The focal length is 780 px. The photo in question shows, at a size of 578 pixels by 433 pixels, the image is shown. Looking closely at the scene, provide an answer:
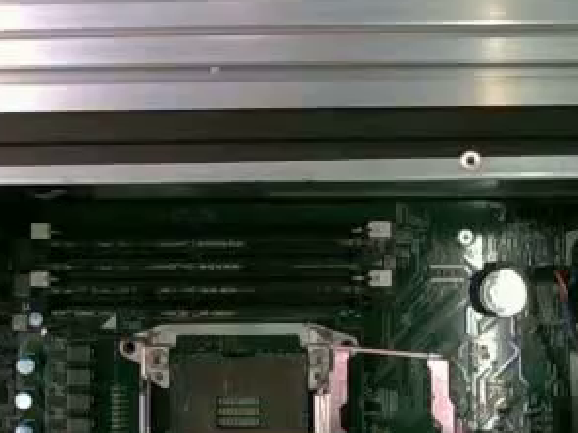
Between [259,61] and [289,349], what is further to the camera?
[259,61]

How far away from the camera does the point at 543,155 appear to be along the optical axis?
19.8 cm

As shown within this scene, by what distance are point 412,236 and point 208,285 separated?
9.1 cm

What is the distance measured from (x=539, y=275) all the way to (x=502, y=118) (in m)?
0.168

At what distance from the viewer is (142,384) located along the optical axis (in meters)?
0.327

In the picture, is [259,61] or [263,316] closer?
[263,316]

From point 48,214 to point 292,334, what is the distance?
11.9 cm

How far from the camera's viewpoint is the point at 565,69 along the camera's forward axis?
375mm

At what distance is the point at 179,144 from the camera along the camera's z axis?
0.193 m

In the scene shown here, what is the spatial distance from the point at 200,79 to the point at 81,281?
0.361 feet

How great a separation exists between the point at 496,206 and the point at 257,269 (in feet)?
0.354

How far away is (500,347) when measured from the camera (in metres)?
0.345

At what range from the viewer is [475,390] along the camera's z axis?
343mm

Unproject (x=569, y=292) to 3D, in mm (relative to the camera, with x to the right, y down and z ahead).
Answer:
(120, 33, 348)

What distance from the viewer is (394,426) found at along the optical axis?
33.9 cm

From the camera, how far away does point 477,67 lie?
373mm

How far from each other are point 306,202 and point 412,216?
4.7 cm

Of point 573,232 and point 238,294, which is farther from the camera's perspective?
point 573,232

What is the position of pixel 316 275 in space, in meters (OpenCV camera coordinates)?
(0.011, 0.025, 0.339)

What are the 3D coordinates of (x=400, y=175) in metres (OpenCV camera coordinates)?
(0.027, -0.010, 0.196)

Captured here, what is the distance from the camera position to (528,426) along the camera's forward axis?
34.4 centimetres
